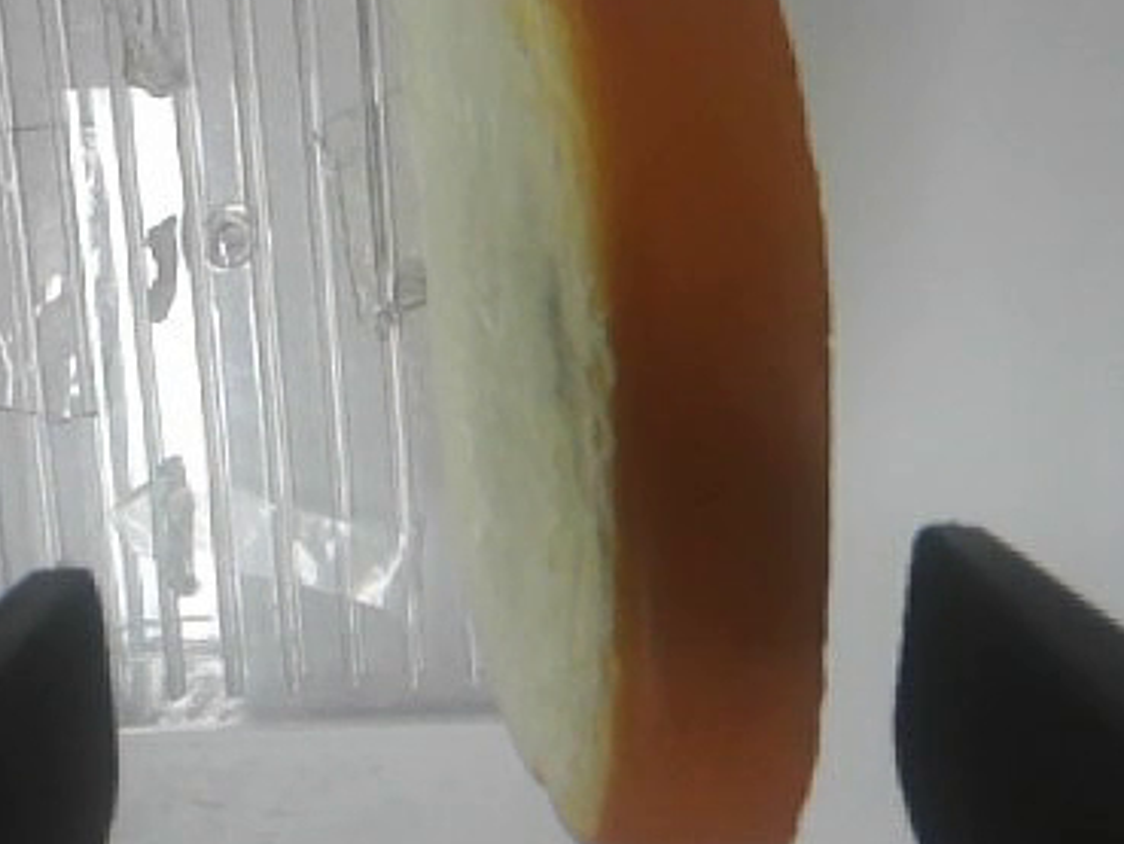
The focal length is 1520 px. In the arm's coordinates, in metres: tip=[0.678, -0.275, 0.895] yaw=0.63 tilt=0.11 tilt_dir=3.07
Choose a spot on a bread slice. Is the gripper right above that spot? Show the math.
Bread slice: at (689, 446)
Where the gripper would land: (531, 194)
Error right in the picture ~ 0.015 m
Error up in the picture ~ 0.019 m, after correcting for the viewing angle (in raw pixels, the point is below the landing spot)
Picture right, in the arm's axes = (cos(yaw), sin(yaw)) = (cos(0.63), sin(0.63)) = (0.808, 0.589)
Picture up, in the arm's axes = (-sin(yaw), cos(yaw)) = (-0.589, 0.808)
Move = error right * picture right + error up * picture up = 0.015 * (0.808, 0.589) + 0.019 * (-0.589, 0.808) = (0.001, 0.024) m
Goal = tip + move = (0.678, -0.275) + (0.001, 0.024) = (0.679, -0.251) m
Length of the move = sqrt(0.001**2 + 0.024**2) = 0.024 m
Lined up (within 0.02 m)? 0.024 >= 0.02, so no
